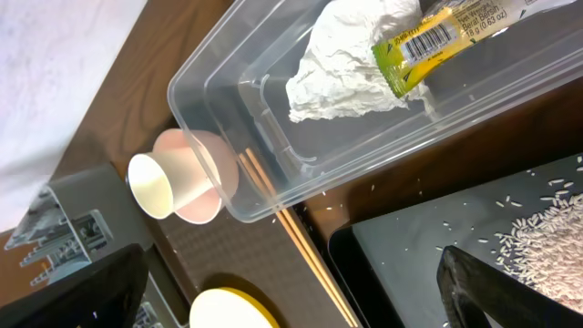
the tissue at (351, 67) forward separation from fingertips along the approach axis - 178 mm
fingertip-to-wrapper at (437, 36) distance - 176 mm
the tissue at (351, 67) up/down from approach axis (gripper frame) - 42 mm up
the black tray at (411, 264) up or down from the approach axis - down
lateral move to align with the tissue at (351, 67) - 49 mm to the right
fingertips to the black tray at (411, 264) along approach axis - 148 mm
